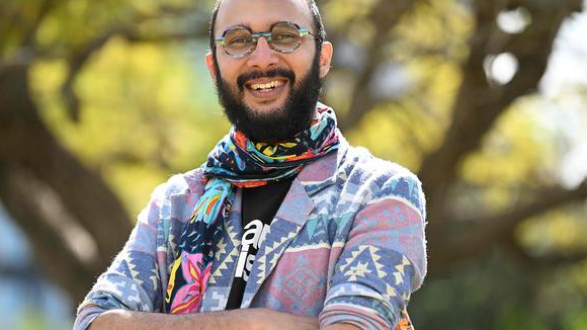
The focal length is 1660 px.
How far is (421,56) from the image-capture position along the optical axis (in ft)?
34.6

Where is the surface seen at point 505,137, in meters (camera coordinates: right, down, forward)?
(1.92, -0.25, 15.06)

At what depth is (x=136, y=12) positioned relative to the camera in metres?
11.8

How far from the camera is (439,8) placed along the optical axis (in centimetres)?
1180

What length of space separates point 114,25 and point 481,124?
8.00ft

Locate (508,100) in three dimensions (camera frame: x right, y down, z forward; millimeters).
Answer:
(1317, -394, 10174)

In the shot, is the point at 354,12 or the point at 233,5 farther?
the point at 354,12

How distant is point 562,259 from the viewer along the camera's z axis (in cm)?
1420

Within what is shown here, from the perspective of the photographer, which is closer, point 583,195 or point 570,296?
point 583,195

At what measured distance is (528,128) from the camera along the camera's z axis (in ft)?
49.0

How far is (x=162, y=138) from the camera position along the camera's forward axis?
1650 cm

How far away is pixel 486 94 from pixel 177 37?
3.13m

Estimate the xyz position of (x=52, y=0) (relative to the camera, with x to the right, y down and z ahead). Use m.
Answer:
(-1.40, -0.96, 9.65)

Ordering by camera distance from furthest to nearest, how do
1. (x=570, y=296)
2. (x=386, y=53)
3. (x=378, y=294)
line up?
(x=570, y=296) → (x=386, y=53) → (x=378, y=294)

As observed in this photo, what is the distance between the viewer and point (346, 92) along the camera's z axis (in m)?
15.2

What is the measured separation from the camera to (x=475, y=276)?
25.8m

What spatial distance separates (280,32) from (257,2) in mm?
107

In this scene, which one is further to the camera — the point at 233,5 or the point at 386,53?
the point at 386,53

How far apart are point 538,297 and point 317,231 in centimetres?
2196

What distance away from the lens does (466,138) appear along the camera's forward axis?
1101 cm

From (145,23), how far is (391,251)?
29.2ft

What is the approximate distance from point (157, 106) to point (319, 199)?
13026 millimetres

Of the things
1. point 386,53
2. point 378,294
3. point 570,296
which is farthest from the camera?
point 570,296
